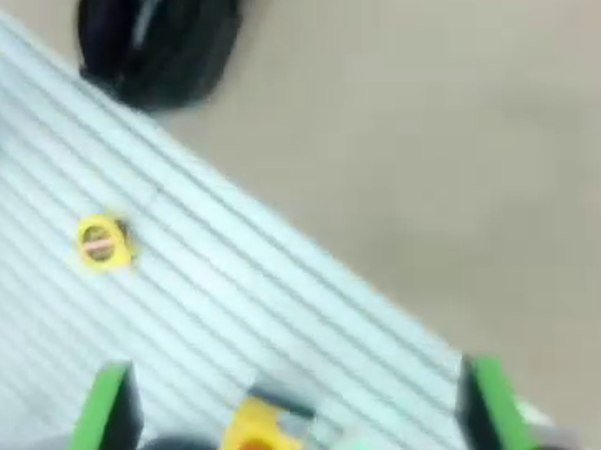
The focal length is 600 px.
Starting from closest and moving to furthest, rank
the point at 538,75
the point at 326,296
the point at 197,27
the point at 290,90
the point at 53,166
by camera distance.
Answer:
the point at 197,27 < the point at 538,75 < the point at 290,90 < the point at 326,296 < the point at 53,166

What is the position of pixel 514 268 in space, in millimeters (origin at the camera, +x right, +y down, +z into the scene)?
(137, 29, 370)

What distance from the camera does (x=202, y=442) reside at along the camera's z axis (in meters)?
0.640

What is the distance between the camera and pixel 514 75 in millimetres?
340

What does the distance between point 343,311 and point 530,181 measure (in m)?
0.252

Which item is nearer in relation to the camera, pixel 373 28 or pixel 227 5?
pixel 227 5

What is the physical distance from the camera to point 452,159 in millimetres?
363

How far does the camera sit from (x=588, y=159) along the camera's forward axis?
340 mm

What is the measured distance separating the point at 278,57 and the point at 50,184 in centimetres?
35.4

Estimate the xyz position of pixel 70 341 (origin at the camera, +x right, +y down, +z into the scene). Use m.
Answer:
(-0.267, 0.138, 0.659)

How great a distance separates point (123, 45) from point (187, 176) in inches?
10.17

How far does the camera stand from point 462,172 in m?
0.364

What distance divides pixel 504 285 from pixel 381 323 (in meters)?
0.192

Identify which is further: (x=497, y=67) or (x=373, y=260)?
(x=373, y=260)

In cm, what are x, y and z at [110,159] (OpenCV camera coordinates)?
(-19.2, -6.5, 58.3)

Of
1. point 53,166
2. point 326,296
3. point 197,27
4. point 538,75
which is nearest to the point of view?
point 197,27

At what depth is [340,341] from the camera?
0.566 meters

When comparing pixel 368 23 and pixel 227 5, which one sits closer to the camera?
pixel 227 5

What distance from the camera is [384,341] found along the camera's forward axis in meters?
0.553

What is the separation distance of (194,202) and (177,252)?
0.183 ft

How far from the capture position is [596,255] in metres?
0.353

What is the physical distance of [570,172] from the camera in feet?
1.133

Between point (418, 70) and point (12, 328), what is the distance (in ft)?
1.914
